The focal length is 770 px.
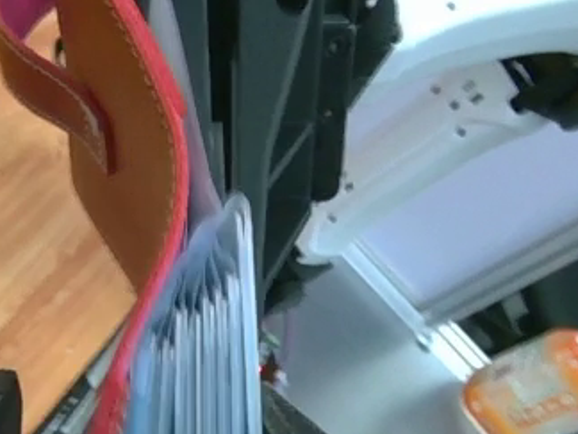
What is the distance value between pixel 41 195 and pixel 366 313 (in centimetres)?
43.1

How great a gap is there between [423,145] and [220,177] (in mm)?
413

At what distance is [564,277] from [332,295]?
1.783 meters

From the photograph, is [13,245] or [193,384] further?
[13,245]

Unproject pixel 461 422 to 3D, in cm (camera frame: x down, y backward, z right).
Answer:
(24.2, -94.3, 19.7)

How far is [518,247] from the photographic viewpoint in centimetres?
93.4

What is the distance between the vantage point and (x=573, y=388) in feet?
2.881

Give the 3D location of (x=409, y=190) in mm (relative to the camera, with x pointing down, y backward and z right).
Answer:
(-18, -586, 82)

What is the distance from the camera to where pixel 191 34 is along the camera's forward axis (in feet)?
0.562

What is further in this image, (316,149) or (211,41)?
(316,149)

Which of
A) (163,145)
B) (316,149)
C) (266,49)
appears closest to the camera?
(163,145)

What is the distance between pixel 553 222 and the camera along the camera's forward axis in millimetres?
909

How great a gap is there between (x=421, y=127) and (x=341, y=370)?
353mm

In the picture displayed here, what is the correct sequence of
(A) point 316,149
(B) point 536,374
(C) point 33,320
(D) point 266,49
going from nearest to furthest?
(D) point 266,49
(A) point 316,149
(C) point 33,320
(B) point 536,374

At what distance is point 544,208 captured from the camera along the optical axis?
905 millimetres

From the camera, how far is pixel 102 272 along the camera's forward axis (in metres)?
0.662

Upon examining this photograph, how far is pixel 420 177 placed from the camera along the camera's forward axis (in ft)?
1.890

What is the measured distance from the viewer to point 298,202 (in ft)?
0.722

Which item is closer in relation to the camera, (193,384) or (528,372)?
(193,384)

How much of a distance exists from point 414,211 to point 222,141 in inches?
31.51

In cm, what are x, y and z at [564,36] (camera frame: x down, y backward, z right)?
(-9.4, -45.3, 14.1)

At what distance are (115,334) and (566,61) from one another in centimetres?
38.5

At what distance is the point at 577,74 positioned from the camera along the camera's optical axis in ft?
1.652
